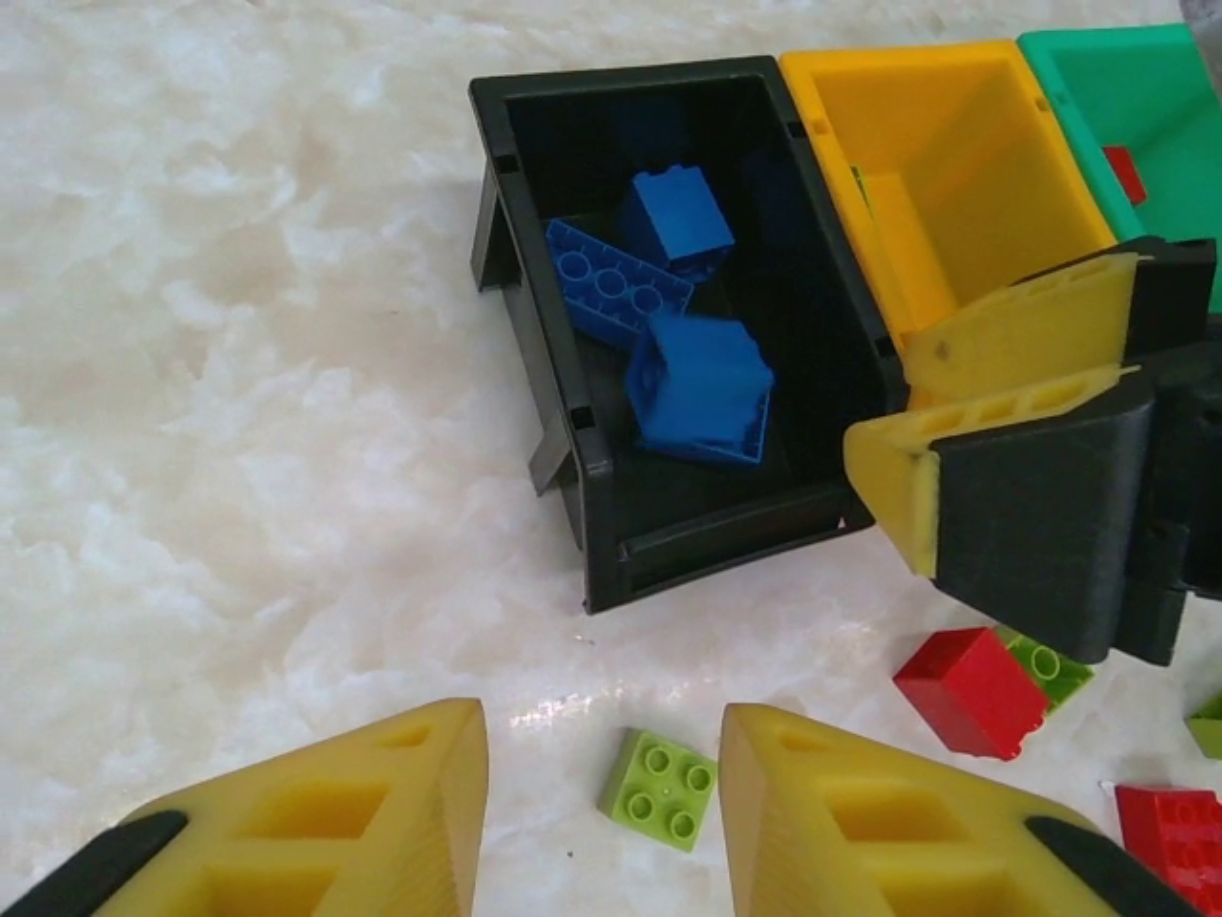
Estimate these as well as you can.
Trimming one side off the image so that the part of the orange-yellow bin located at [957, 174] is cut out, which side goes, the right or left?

Right

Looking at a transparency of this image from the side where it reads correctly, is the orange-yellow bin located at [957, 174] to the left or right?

Right

